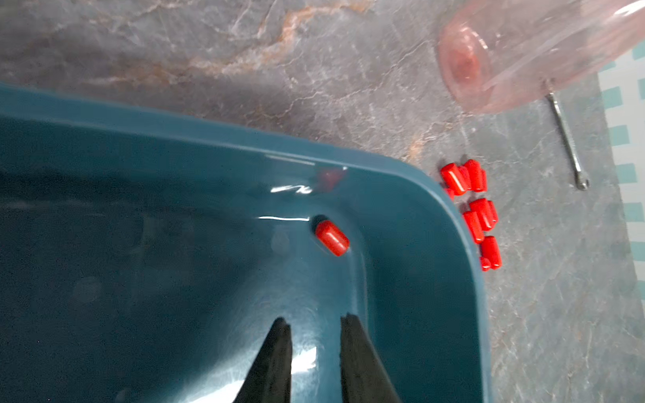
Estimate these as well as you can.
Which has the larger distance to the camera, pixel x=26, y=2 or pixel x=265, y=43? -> Pixel x=265, y=43
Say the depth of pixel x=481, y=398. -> 11.0 centimetres
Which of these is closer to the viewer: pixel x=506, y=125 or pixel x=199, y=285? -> Pixel x=199, y=285
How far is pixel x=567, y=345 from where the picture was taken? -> 28.4 centimetres
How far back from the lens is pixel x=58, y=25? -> 9.3 centimetres
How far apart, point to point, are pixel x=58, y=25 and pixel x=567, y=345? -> 44.0 centimetres
